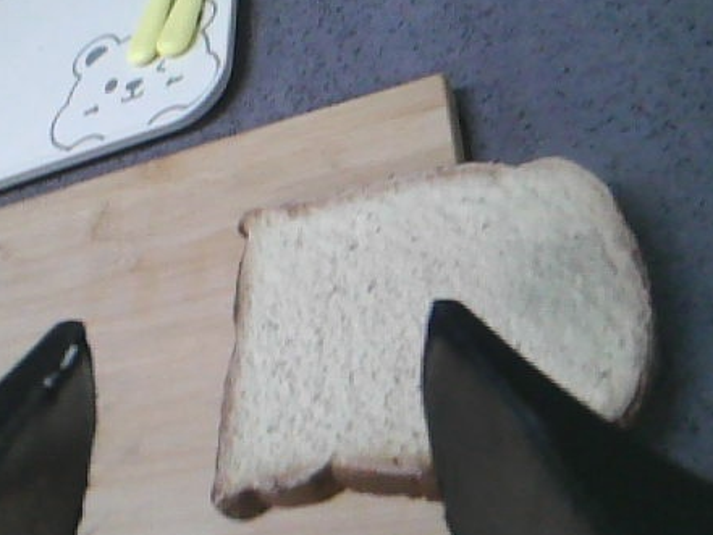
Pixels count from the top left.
the top bread slice at pixel (529, 243) offset from gripper (L/R): Right by 0.086 m
side shift to align with the white tray at pixel (21, 91): Left by 0.155 m
